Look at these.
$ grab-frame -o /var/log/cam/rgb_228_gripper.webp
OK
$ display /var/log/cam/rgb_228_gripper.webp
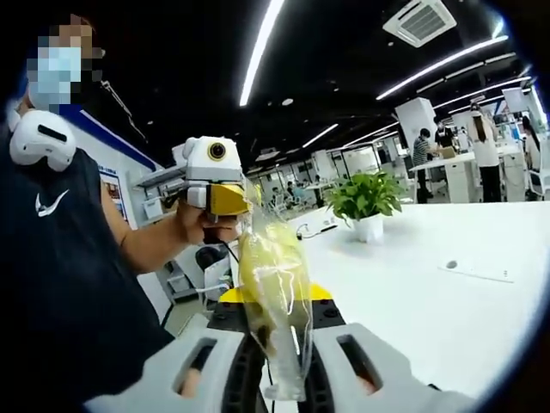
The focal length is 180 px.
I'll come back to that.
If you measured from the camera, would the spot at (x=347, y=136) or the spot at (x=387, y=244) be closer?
spot at (x=387, y=244)
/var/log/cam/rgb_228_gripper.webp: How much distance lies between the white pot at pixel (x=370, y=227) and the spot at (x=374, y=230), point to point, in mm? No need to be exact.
30
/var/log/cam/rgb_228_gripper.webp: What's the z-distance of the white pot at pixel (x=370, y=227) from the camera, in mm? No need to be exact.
725
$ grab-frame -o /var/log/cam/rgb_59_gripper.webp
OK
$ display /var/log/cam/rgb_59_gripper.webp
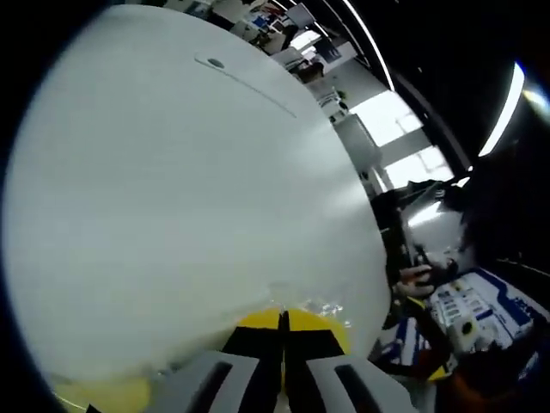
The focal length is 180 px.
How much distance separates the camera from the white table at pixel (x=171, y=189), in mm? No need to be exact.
119
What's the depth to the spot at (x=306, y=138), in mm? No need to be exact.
403
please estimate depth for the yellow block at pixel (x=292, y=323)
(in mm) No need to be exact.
81
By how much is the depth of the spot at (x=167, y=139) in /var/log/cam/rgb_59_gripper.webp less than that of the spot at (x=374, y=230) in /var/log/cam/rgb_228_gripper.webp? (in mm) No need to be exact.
601
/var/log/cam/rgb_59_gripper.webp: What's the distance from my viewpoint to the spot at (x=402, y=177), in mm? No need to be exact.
3565
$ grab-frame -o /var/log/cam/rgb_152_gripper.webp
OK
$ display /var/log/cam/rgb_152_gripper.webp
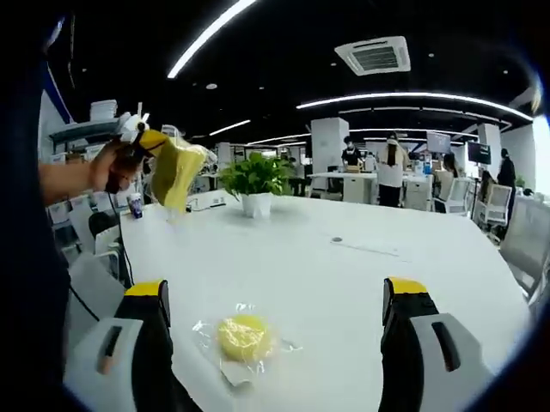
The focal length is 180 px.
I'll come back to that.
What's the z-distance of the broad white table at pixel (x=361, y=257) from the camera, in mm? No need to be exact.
460
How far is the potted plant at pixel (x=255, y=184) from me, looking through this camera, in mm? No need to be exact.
843
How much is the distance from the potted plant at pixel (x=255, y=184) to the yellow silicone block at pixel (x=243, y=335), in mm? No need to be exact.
697
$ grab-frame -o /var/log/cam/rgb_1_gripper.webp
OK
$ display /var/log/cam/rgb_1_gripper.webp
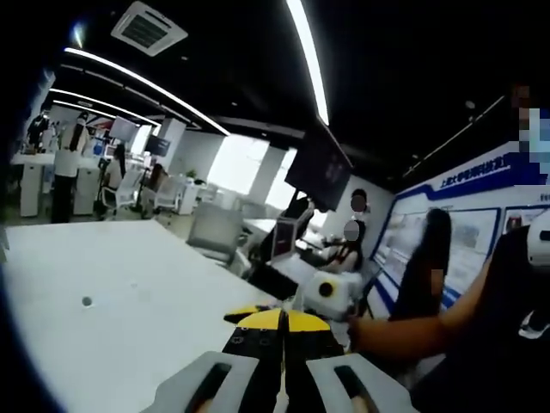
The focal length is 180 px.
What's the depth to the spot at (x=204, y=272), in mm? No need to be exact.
764
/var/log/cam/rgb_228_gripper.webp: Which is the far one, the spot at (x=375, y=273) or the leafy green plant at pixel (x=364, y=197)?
leafy green plant at pixel (x=364, y=197)
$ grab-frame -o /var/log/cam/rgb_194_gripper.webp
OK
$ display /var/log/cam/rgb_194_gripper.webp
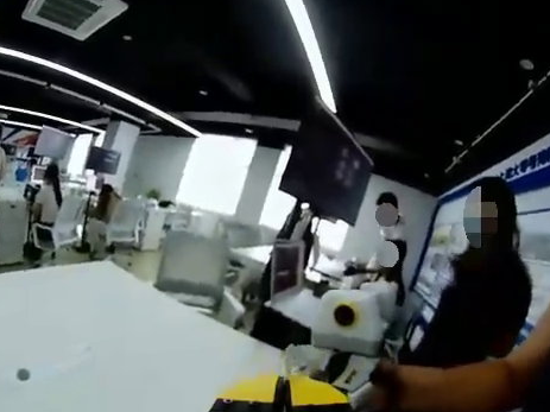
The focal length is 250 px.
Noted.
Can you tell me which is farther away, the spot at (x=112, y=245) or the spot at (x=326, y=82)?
spot at (x=112, y=245)
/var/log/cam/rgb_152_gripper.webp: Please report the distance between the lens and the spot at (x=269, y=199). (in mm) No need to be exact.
911
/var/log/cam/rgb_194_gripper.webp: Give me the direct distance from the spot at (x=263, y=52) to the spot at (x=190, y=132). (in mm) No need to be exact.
3054
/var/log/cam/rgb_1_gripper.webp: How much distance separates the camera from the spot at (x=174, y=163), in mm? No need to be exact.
5102
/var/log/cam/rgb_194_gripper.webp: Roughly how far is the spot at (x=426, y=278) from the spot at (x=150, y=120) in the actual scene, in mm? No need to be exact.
6204
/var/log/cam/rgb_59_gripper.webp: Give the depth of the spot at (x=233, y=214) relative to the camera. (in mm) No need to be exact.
159
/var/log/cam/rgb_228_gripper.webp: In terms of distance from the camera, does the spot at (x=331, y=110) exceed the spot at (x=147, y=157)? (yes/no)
yes
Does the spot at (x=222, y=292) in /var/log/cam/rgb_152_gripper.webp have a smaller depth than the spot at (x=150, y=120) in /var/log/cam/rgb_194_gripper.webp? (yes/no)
yes
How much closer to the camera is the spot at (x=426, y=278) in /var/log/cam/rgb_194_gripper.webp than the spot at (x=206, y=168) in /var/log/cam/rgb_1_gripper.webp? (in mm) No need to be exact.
1976
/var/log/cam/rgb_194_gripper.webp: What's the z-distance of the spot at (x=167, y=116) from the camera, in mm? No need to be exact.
4147
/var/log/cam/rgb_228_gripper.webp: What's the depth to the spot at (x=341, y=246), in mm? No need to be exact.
843
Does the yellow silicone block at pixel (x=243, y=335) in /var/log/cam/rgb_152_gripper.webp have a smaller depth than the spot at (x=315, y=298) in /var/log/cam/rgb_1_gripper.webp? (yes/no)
yes
